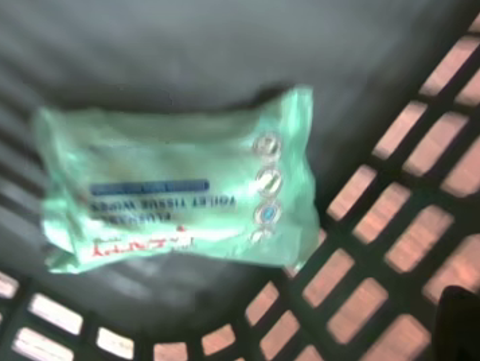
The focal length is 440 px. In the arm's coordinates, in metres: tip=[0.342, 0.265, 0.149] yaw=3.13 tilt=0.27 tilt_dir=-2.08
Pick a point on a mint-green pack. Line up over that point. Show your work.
Mint-green pack: at (172, 182)
Where the gripper would land: (166, 184)
Offset right in the image ≈ 0.003 m
Offset up in the image ≈ 0.001 m
Image right, in the arm's axes = (cos(yaw), sin(yaw)) = (cos(3.13), sin(3.13)) = (-1.000, 0.012)
Image up, in the arm's axes = (-sin(yaw), cos(yaw)) = (-0.012, -1.000)
Move = offset right × image right + offset up × image up = 0.003 × (-1.000, 0.012) + 0.001 × (-0.012, -1.000) = (-0.003, -0.001) m
Goal = tip + move = (0.342, 0.265) + (-0.003, -0.001) = (0.339, 0.264) m
Distance to move = √((-0.003)² + (-0.001)²) = 0.003 m
Lined up before moving (within 0.02 m)? 0.003 < 0.02, so yes
